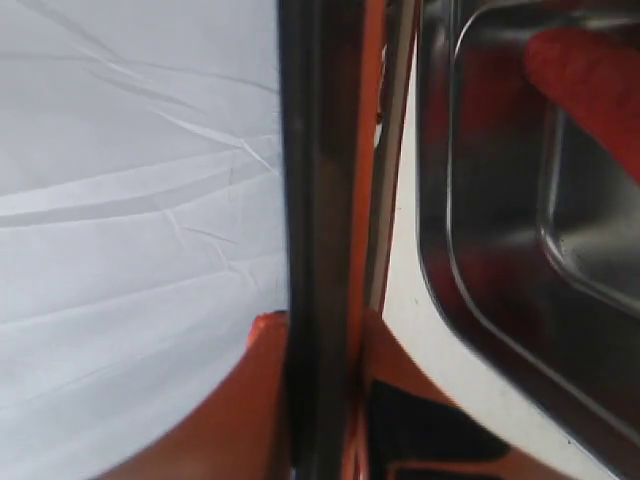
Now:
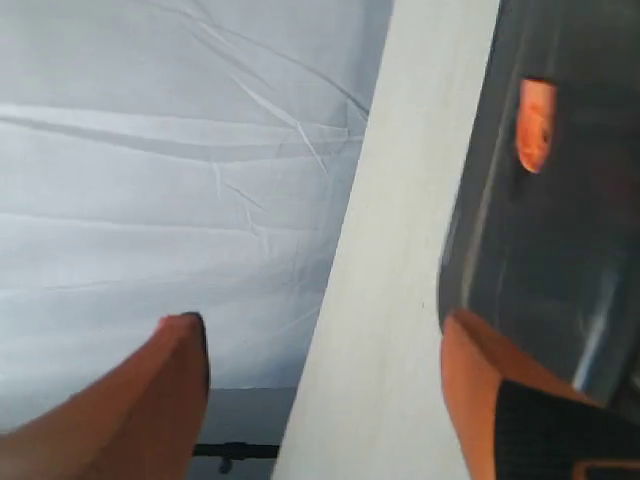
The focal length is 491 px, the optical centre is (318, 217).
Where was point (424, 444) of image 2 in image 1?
hidden
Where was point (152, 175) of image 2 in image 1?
[102, 242]
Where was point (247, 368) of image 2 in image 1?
hidden
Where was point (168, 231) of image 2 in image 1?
[139, 296]
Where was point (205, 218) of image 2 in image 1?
[175, 270]
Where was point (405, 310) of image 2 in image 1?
[406, 312]
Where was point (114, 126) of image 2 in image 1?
[43, 203]
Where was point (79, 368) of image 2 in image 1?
[91, 467]
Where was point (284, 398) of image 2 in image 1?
hidden
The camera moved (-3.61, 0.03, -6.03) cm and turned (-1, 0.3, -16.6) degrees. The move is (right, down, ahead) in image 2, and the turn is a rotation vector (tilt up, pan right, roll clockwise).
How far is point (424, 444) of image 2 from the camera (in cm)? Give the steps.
In image 1: hidden, so can't triangulate
Depth ≈ 39.9 cm
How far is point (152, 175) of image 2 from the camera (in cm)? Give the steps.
In image 1: (102, 242)
Lens distortion: small
Corrected for the turn = (102, 242) rotated by (1, -0.3, 16.6) degrees = (102, 170)
Disparity in x = 102 - 152 = -50 px
Pixels from centre = 102 - 318 = -216 px
Depth = (focal length * move right - pixels from centre * move ahead) / disparity = (491 * (-3.61) - (-216) * (-6.03)) / (-50) = (-1772.51 - 1302.48) / (-50) = -3074.99 / (-50) = 61.5 cm
